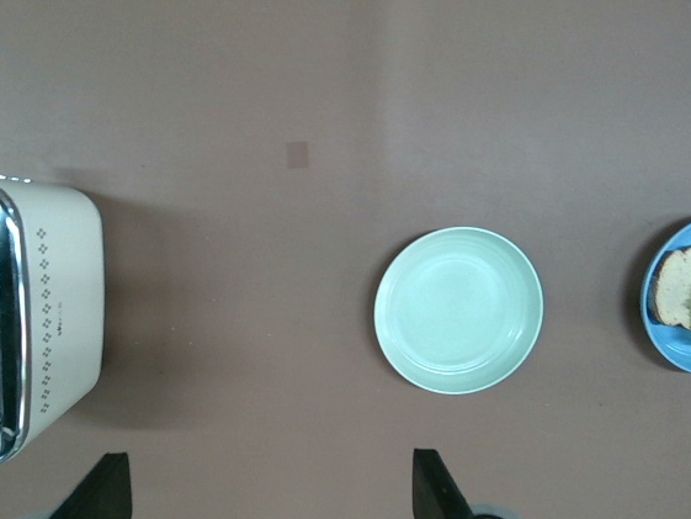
> Would a gripper entering from the left border of the photo reach the toaster sooner than one entering from the right border?
yes
> To centre the toaster in a zoomed-in view, which direction should the view window pan, left or right?
left
